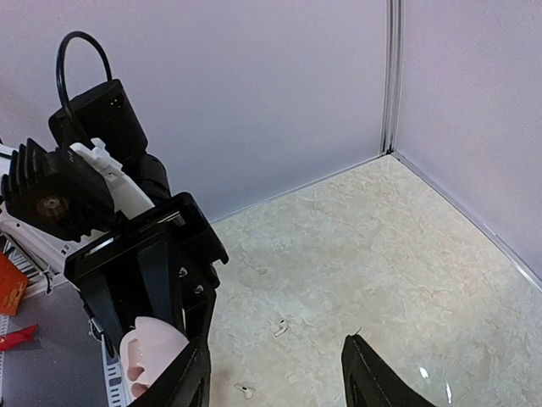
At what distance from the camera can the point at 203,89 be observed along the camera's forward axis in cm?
51.7

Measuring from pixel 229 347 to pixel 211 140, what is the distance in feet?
1.329

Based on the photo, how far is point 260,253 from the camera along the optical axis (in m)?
0.589

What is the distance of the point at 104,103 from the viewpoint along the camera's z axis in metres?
0.167

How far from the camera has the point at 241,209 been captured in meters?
0.698

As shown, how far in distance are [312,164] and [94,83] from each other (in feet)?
1.794

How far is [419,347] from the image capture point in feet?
1.287

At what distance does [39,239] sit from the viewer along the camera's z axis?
0.332m

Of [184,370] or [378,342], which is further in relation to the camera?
[378,342]

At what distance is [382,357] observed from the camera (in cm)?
39.5

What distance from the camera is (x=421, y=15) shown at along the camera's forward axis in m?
0.495

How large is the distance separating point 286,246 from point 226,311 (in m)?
0.183

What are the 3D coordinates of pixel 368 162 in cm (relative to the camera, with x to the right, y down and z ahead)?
(26.4, -10.9, 75.6)

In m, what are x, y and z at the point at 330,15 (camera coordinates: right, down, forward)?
(0.124, -0.396, 0.518)

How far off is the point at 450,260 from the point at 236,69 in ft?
1.870

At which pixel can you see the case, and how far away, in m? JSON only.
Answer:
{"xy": [146, 356], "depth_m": 0.106}

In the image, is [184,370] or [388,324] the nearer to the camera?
[184,370]

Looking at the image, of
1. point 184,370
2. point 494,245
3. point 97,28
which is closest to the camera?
point 184,370
